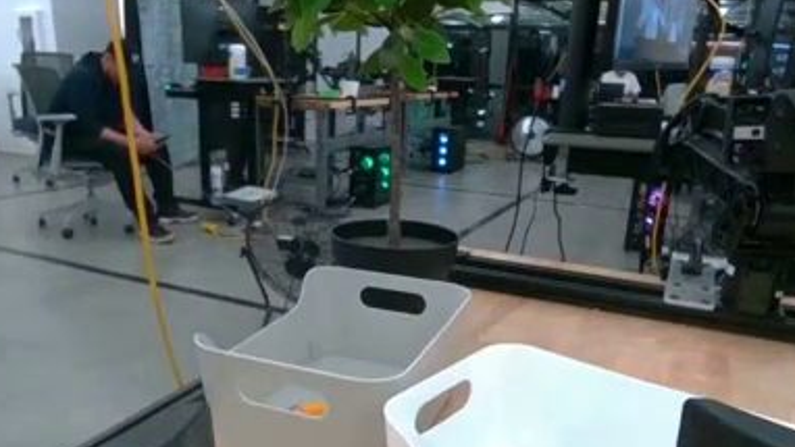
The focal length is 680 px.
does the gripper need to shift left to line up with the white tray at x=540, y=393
Nope
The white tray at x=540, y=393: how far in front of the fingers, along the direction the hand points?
About 23.7cm
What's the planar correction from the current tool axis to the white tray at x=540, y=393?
Right 7.8cm / down 11.6cm
